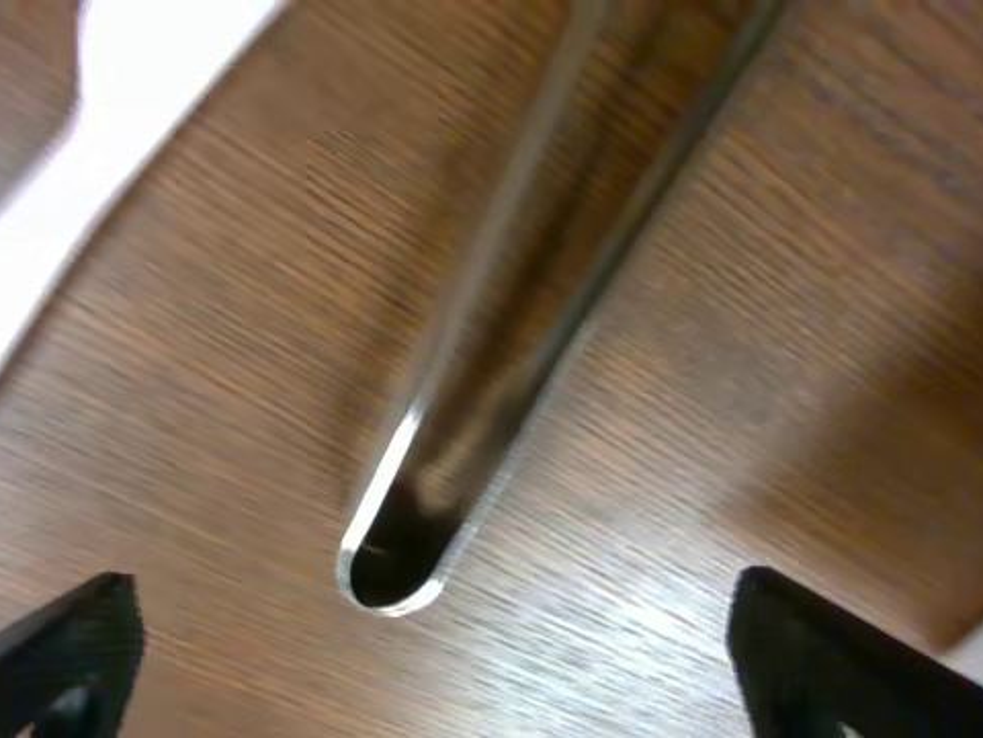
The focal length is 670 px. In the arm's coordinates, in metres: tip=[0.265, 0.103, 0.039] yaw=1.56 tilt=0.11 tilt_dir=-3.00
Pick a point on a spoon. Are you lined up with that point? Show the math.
Spoon: at (158, 44)
Spot straight below the gripper: (440, 449)
Offset right in the picture ≈ -0.049 m
Offset up in the picture ≈ 0.077 m
Picture right, in the arm's axes = (cos(yaw), sin(yaw)) = (cos(1.56), sin(1.56)) = (0.011, 1.000)
Picture up, in the arm's axes = (-sin(yaw), cos(yaw)) = (-1.000, 0.011)
Move = offset right * picture right + offset up * picture up = -0.049 * (0.011, 1.000) + 0.077 * (-1.000, 0.011) = (-0.078, -0.048) m
New position = tip + move = (0.265, 0.103) + (-0.078, -0.048) = (0.187, 0.055) m
Distance to move = sqrt((-0.078)^2 + (-0.048)^2) = 0.092 m
Lined up (within 0.02 m)? 0.092 >= 0.02, so no
